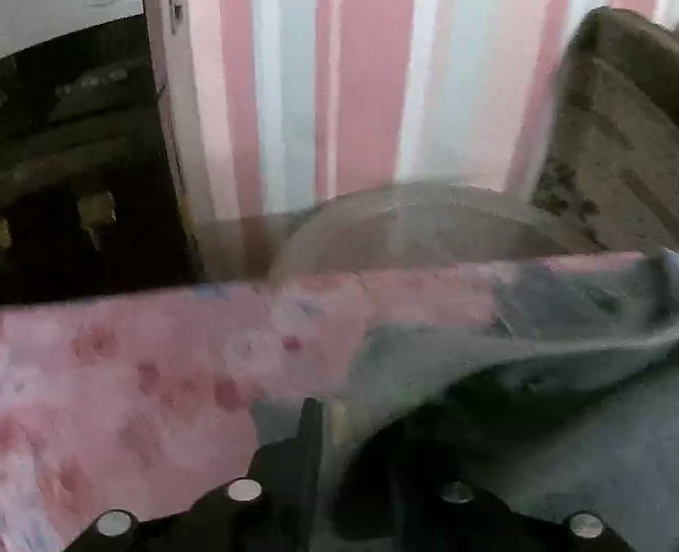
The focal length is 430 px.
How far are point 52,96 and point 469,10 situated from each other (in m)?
0.594

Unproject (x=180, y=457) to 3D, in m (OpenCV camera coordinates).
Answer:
(-0.080, 0.089, 0.188)

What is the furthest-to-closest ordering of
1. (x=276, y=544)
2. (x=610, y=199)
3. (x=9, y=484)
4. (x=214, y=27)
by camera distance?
(x=610, y=199) → (x=214, y=27) → (x=9, y=484) → (x=276, y=544)

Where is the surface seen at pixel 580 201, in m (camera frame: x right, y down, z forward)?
(0.462, -0.150, 0.719)

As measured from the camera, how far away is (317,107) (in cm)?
64.6

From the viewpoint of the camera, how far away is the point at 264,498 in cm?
7.3

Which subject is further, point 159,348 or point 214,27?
point 214,27

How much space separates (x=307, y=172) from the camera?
722mm

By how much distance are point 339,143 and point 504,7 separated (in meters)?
0.372

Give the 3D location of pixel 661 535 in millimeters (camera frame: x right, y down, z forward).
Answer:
(149, 116, 126)

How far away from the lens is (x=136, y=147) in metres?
0.320

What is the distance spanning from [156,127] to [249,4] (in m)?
0.335

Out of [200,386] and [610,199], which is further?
[610,199]

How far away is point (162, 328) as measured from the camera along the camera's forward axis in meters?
0.250

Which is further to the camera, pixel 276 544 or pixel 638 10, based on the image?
pixel 638 10

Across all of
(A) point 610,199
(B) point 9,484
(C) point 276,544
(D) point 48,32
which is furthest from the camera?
(A) point 610,199

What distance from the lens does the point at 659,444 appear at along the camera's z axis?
14.7cm

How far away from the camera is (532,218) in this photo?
72.2cm

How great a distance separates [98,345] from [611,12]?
85.9 cm

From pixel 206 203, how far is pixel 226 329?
0.525 meters

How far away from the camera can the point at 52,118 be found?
27.0cm

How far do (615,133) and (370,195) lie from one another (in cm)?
45.9

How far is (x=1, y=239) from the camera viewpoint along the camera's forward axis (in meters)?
0.369
